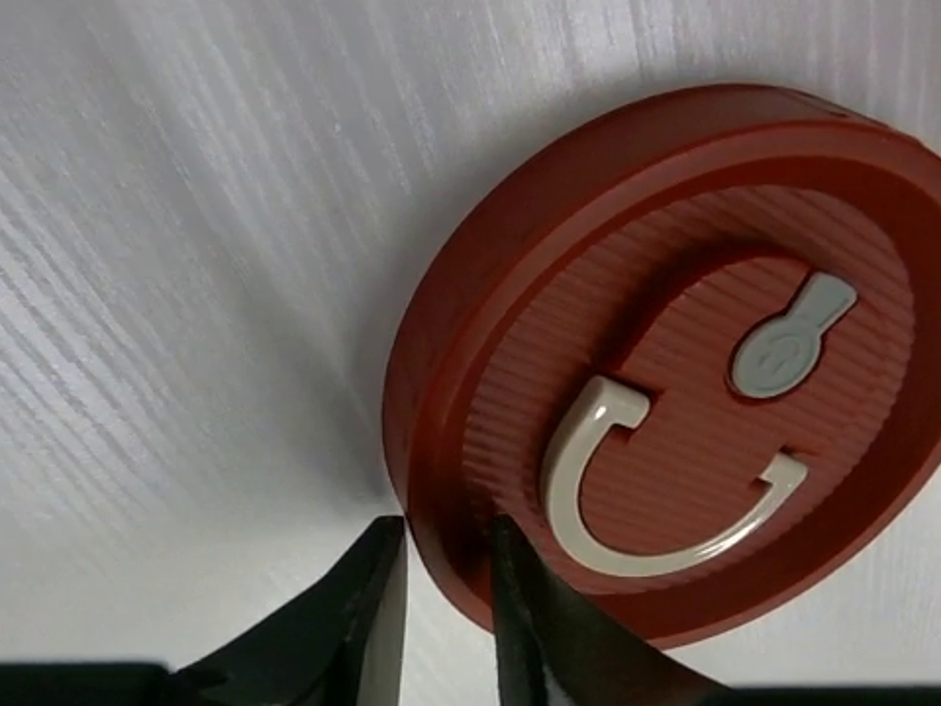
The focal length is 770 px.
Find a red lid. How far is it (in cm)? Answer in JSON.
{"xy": [734, 287], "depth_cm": 12.2}
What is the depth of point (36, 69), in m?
0.10
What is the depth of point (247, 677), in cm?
7.4
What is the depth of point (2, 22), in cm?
9.5
